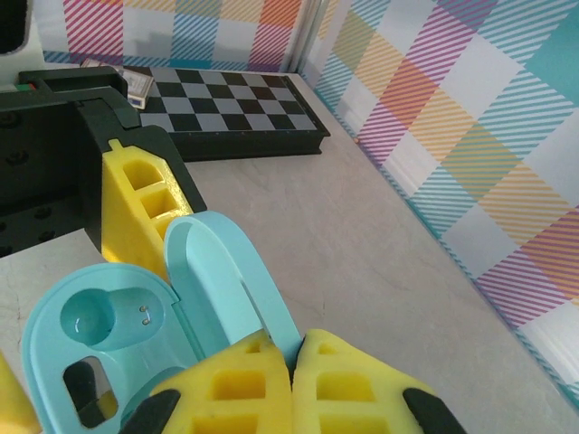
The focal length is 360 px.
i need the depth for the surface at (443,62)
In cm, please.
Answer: 56 centimeters
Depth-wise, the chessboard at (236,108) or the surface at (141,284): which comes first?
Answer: The surface at (141,284)
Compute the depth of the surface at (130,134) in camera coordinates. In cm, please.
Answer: 12 centimeters
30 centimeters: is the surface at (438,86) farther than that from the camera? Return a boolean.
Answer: True
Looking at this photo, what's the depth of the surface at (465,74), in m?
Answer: 0.53 meters
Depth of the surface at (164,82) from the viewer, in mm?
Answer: 547 millimeters
